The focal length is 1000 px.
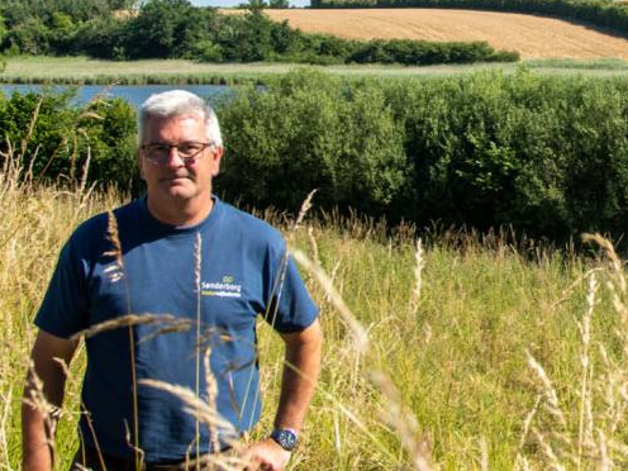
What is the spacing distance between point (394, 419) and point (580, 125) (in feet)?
45.1

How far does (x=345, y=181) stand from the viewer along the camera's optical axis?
15.3 m

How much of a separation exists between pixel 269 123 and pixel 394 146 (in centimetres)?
225

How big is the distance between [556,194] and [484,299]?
5.78 meters

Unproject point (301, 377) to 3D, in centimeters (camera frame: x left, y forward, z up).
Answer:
(3, 267, -38)

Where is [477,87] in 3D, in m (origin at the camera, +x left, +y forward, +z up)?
(-2.53, 15.70, 2.28)

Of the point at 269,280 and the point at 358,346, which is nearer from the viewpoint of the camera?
the point at 358,346

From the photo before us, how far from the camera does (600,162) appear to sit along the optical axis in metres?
14.0

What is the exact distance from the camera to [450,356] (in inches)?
222

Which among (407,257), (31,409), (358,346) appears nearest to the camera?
(358,346)

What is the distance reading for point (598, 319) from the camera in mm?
7012

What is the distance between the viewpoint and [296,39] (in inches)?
2477

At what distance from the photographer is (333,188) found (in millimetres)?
15563

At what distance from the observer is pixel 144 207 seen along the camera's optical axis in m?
2.65

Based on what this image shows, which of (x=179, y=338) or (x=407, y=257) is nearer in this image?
(x=179, y=338)

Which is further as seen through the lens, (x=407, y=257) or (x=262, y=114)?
(x=262, y=114)

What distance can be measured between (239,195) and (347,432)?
486 inches

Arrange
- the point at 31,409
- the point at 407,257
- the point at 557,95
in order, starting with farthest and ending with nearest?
the point at 557,95
the point at 407,257
the point at 31,409

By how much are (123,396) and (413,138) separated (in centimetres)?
1332

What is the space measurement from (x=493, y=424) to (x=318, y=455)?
1023 millimetres

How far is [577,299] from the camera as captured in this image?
26.4 ft

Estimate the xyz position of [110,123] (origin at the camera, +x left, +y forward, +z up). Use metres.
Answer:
(3.39, 16.55, 1.87)

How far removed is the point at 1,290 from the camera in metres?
4.32
